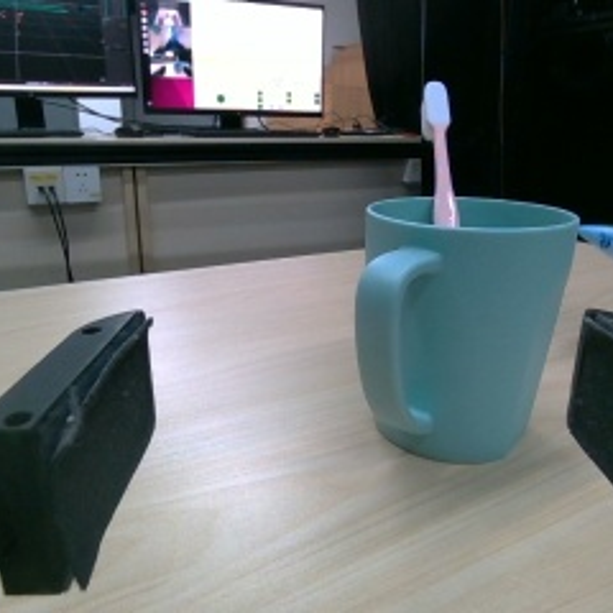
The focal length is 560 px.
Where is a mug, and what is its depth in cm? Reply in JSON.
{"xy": [466, 328], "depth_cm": 20.5}
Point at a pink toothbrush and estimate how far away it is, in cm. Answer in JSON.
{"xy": [438, 154], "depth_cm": 27.3}
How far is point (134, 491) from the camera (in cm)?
21.4
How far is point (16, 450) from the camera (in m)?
0.062
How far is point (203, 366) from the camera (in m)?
0.324
